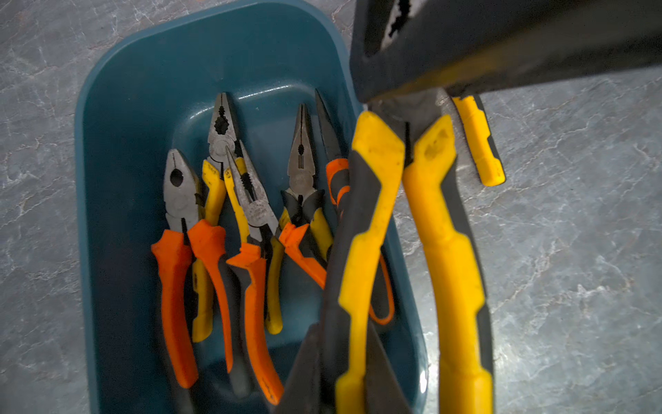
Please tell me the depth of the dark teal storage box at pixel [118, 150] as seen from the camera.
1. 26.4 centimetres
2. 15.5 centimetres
2. 15.5 centimetres

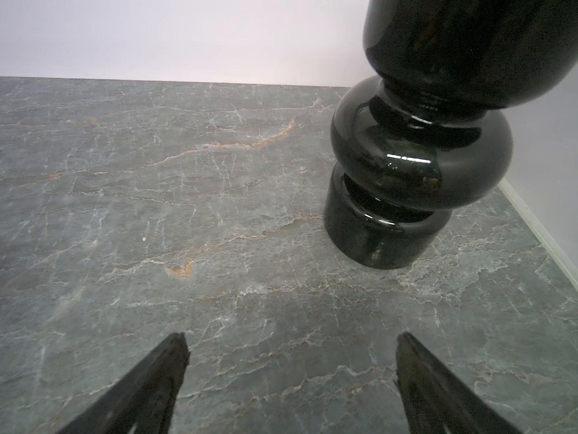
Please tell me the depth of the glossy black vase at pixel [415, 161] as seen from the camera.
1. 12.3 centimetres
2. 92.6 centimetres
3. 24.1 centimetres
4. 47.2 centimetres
1. 12.3 centimetres

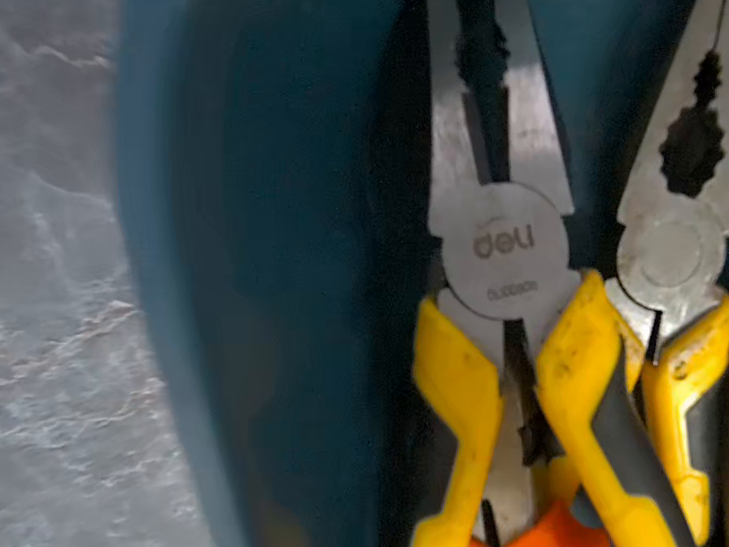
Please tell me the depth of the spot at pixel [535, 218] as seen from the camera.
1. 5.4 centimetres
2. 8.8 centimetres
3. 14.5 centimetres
2. 8.8 centimetres

